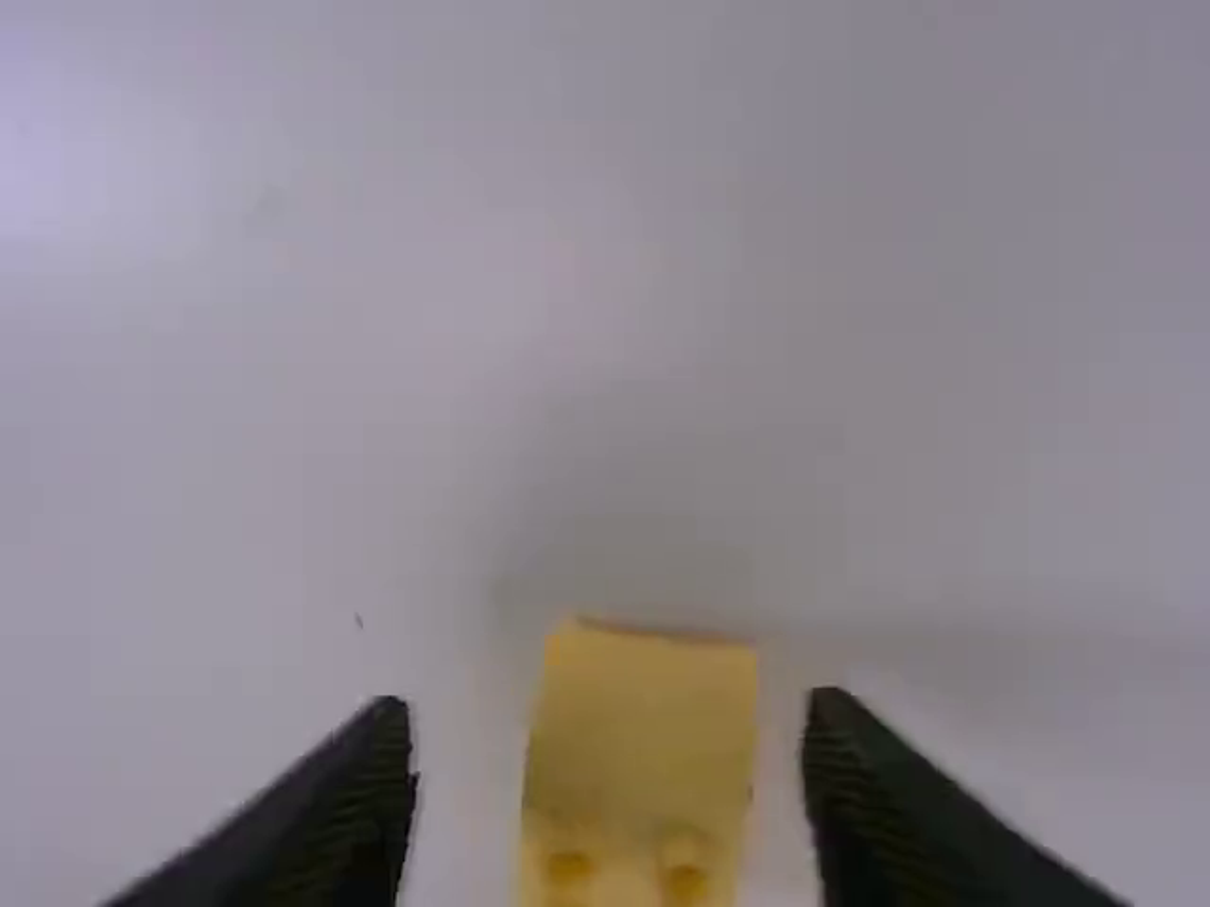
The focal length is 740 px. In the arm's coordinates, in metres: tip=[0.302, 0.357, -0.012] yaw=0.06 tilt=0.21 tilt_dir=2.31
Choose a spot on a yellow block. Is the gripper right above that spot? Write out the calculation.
Yellow block: pixel (643, 739)
Spot straight below the gripper: (615, 720)
Gap right in the picture ≈ 0.004 m
Gap up in the picture ≈ -0.002 m
Picture right, in the arm's axes = (cos(yaw), sin(yaw)) = (cos(0.06), sin(0.06)) = (0.998, 0.060)
Picture up, in the arm's axes = (-sin(yaw), cos(yaw)) = (-0.060, 0.998)
Move = gap right × picture right + gap up × picture up = 0.004 × (0.998, 0.060) + (-0.002) × (-0.060, 0.998) = (0.004, -0.002) m
New position = tip + move = (0.302, 0.357) + (0.004, -0.002) = (0.306, 0.355) m
Length of the move = √(0.004² + (-0.002)²) = 0.004 m
Lined up (within 0.02 m)? 0.004 < 0.02, so yes
